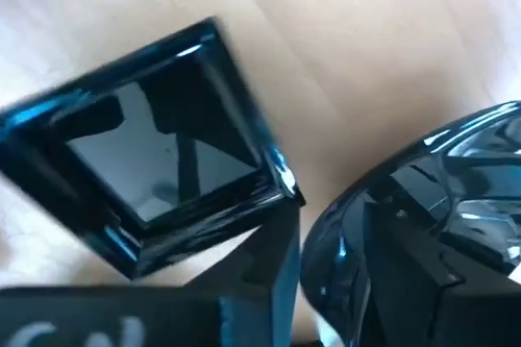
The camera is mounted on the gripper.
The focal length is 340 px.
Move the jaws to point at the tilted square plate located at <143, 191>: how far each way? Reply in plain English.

You'd go 5.6 centimeters to the left and 1.5 centimeters up.

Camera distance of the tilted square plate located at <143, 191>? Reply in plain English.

Maybe 9.5 centimeters.

